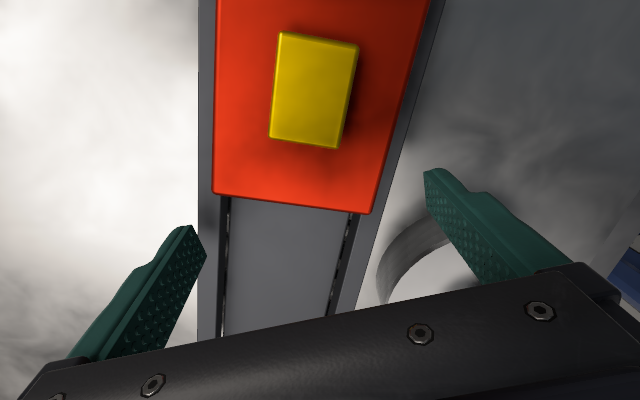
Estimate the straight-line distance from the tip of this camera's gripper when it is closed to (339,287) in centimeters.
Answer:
6.4

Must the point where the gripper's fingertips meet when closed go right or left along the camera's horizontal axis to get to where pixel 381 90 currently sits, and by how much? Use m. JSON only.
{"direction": "right", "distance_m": 0.031}

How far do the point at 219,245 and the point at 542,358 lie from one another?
15.3 cm

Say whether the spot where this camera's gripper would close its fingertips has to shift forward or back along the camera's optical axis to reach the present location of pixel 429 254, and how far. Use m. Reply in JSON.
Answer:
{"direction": "forward", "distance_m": 0.023}

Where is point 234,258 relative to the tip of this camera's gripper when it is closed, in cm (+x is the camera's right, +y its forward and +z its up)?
(-4.8, 4.3, -2.9)

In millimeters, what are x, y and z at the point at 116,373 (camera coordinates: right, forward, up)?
(-41, 64, -35)

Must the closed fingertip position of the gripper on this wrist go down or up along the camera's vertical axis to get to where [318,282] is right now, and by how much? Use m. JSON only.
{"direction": "down", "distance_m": 0.046}

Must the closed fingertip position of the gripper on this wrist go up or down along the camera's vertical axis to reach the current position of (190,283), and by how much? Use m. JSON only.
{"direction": "down", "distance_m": 0.029}

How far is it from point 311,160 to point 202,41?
6.6 centimetres

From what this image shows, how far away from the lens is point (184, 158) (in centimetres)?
17.8

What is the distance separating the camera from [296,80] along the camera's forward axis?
117 millimetres

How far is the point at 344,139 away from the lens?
140 mm

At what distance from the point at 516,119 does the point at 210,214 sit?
0.17 m

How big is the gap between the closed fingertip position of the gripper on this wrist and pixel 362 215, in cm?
3.1

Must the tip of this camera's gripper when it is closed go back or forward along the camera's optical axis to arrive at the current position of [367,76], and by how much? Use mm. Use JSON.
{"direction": "back", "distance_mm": 24}

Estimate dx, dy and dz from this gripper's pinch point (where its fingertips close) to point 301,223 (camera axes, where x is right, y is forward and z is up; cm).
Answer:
(-0.6, 3.4, -0.6)

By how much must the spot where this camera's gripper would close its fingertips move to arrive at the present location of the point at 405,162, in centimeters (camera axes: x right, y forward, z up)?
(5.5, 3.2, 3.0)

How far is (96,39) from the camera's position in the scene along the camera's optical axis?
0.15 m

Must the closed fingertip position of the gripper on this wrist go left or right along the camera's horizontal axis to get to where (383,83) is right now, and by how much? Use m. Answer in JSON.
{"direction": "right", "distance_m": 0.031}

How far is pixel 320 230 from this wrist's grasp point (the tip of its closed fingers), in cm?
3.8
